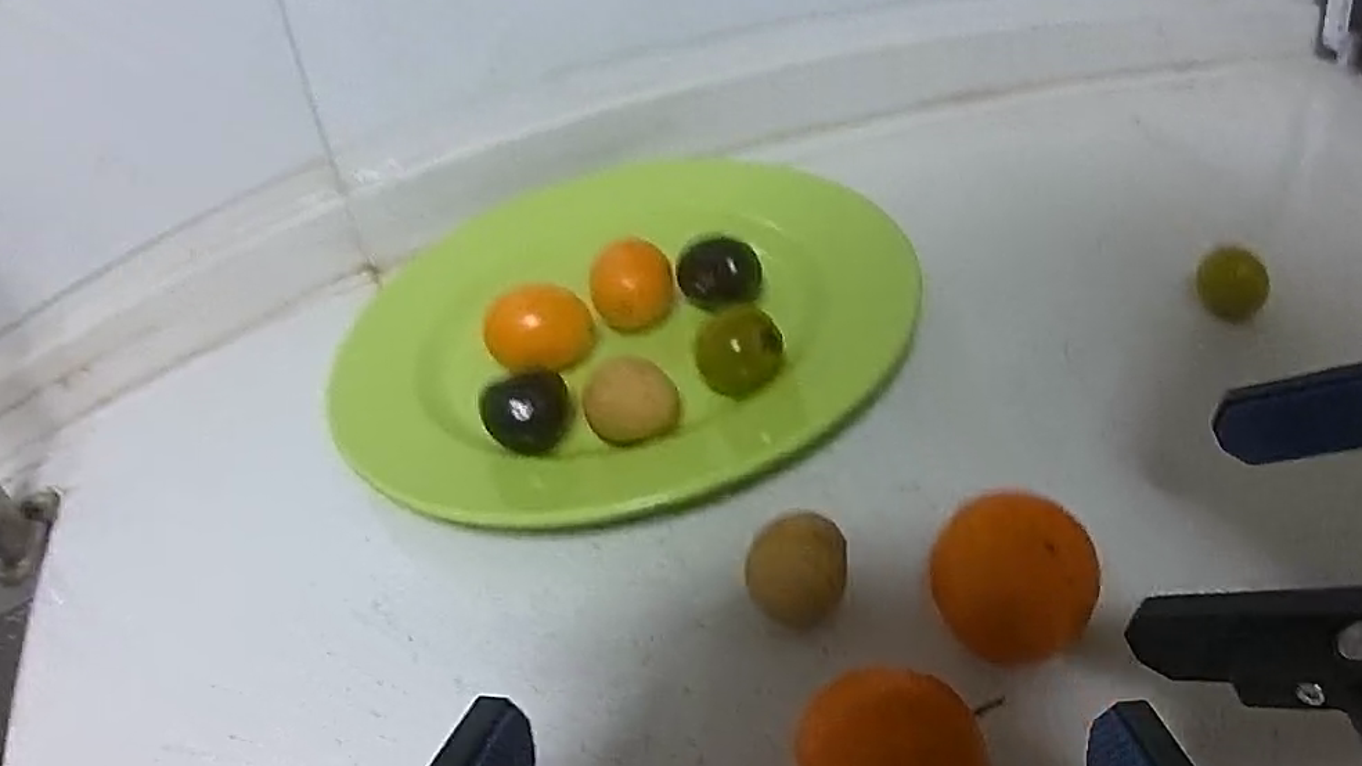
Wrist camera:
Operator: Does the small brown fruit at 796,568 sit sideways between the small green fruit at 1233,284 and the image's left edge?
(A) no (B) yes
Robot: B
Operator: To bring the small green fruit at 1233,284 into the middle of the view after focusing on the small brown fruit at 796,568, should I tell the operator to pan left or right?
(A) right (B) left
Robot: A
